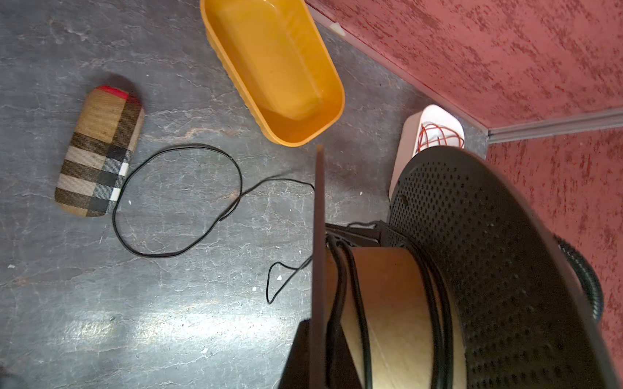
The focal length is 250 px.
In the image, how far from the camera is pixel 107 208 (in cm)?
33.1

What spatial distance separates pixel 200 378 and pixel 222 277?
0.156 m

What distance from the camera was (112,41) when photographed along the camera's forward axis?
1.135 ft

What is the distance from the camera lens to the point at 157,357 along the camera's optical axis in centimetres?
38.6

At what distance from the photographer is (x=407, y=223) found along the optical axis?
16.1 cm

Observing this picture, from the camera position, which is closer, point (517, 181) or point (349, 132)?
point (349, 132)

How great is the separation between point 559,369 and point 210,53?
48.1 centimetres

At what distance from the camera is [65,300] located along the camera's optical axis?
336 mm

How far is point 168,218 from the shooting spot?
384mm

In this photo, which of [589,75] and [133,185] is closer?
[133,185]

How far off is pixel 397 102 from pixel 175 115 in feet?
1.541

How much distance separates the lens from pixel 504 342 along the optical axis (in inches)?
3.10

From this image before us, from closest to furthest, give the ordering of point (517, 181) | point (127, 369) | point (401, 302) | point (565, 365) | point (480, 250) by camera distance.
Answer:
point (565, 365) < point (480, 250) < point (401, 302) < point (127, 369) < point (517, 181)

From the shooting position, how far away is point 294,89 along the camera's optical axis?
46.4 cm

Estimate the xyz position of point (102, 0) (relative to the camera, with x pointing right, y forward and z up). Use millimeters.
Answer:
(-282, 339, 245)

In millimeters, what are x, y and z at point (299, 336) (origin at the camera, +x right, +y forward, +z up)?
(-4, 83, -44)

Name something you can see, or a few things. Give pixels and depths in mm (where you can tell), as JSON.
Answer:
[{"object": "brown cardboard core", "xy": [391, 316], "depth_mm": 110}, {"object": "cable", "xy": [187, 147]}]

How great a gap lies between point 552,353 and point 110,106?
1.422 ft
